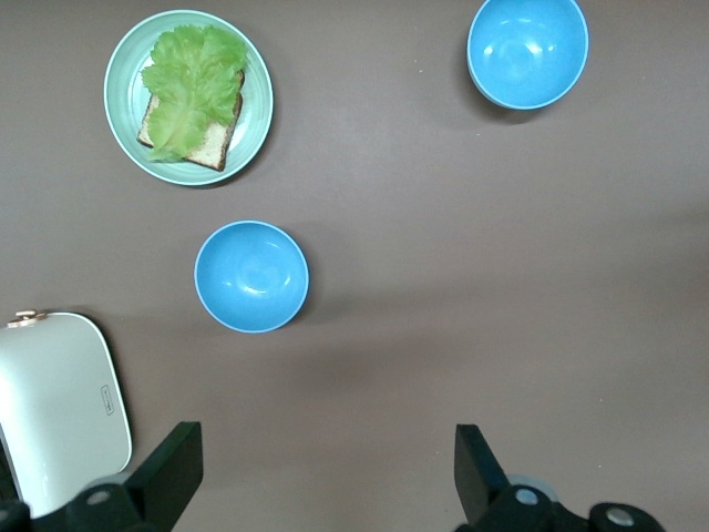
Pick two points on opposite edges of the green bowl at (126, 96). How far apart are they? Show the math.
Actual span ≈ 20.2 cm
Edge pixels: (126, 35), (250, 160)
Span in the image = √((250 - 126)² + (160 - 35)²) = 176 px
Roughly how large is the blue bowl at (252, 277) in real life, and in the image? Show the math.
Actual span ≈ 13.4 cm
Edge pixels: (195, 277), (308, 277)
Span in the image = 308 - 195 = 113 px
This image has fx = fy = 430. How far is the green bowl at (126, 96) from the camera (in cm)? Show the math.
Depth = focal length × actual span / span in the image = 430 × 20.2 / 176 = 49.4 cm
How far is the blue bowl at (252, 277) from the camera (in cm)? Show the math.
Depth = focal length × actual span / span in the image = 430 × 13.4 / 113 = 51.0 cm
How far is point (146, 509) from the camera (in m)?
0.11
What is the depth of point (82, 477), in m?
0.48
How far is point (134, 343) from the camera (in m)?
0.57
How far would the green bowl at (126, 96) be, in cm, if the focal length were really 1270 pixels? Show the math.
Depth = focal length × actual span / span in the image = 1270 × 20.2 / 176 = 145.8 cm
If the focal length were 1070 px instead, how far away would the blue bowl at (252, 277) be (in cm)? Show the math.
Depth = focal length × actual span / span in the image = 1070 × 13.4 / 113 = 126.9 cm
